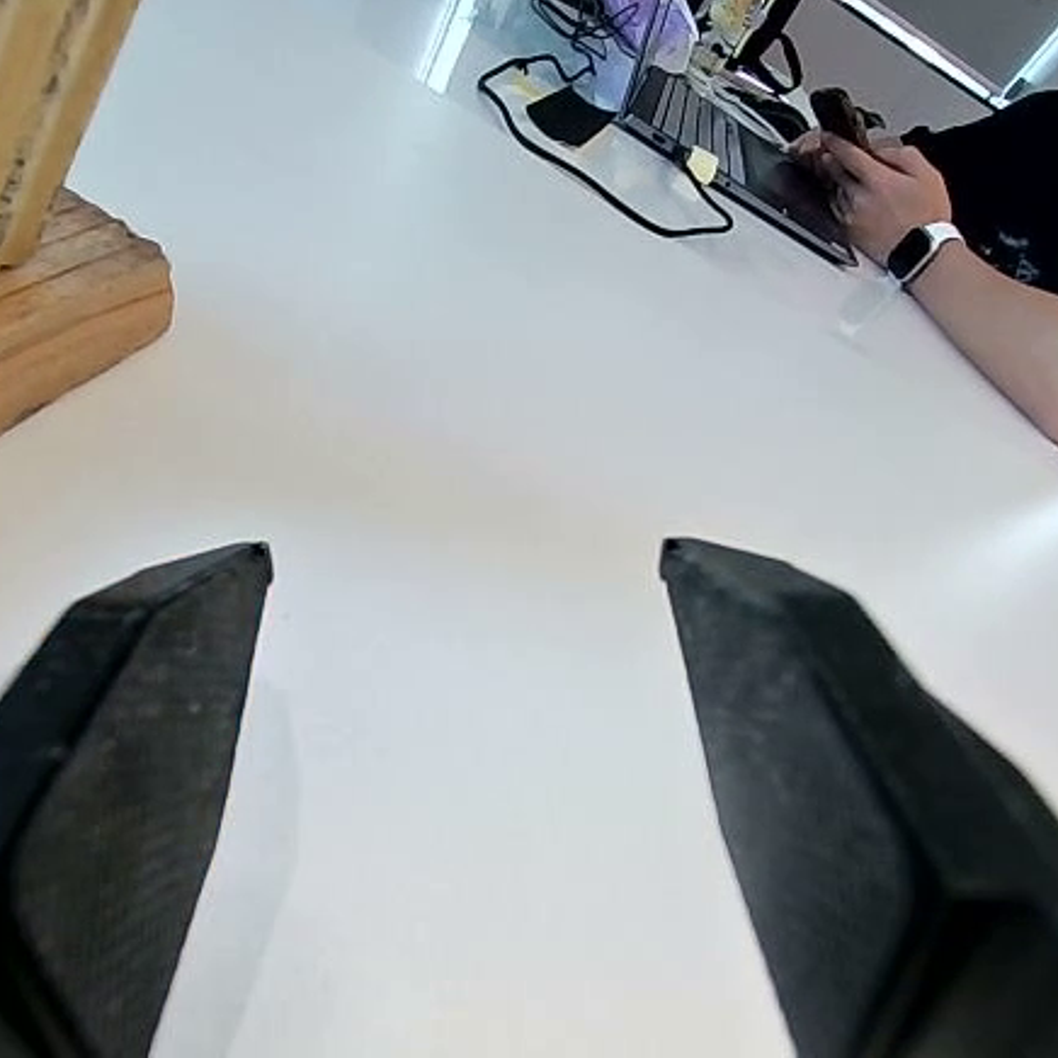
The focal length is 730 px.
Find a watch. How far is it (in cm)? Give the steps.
Pixel: (920, 246)
Edges: (893, 272), (953, 223)
Size in the image = sqrt((953 - 893)^2 + (272 - 223)^2) = 77 px
True size: about 6.1 cm
Depth = focal length * true size / size in the image = 730 * 6.1 / 77 = 57.8 cm
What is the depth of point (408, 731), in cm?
14.0
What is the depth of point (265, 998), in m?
0.102
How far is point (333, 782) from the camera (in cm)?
12.7
